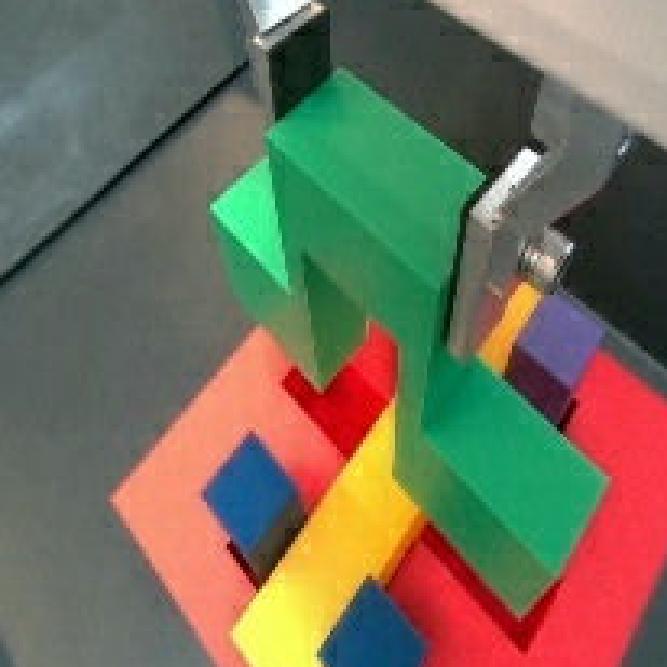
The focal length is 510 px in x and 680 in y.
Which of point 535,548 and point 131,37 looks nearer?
point 535,548

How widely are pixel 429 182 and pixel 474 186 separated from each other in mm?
12

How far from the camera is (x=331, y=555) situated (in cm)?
22.3

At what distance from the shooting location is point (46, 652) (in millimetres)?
298

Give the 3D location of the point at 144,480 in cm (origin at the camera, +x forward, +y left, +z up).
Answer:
(27.8, 10.3, -6.0)

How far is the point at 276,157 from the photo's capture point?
15.1cm

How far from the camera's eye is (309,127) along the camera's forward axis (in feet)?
0.491

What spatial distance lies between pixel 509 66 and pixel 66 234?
0.363 metres

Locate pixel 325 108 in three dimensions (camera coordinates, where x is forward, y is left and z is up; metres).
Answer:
(0.153, 0.002, 0.051)

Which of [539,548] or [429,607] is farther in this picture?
[429,607]

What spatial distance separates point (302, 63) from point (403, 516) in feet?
0.493

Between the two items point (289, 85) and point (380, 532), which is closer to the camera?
point (289, 85)

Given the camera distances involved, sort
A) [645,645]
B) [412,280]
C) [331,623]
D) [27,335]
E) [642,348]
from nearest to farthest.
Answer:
[412,280]
[331,623]
[645,645]
[642,348]
[27,335]

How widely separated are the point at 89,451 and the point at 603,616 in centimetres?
31.9

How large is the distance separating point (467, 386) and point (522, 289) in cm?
11.4

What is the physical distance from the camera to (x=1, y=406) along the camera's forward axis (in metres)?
0.370

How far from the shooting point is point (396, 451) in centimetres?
19.2

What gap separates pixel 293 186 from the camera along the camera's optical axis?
15.2cm

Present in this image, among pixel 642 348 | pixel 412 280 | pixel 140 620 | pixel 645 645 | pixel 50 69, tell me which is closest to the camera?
pixel 412 280

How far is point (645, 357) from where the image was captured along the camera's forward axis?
0.334 metres

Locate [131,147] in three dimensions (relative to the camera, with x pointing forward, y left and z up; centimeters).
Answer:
(45.5, 17.9, 12.4)

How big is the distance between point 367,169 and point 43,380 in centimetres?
32.8

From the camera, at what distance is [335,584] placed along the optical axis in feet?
0.716
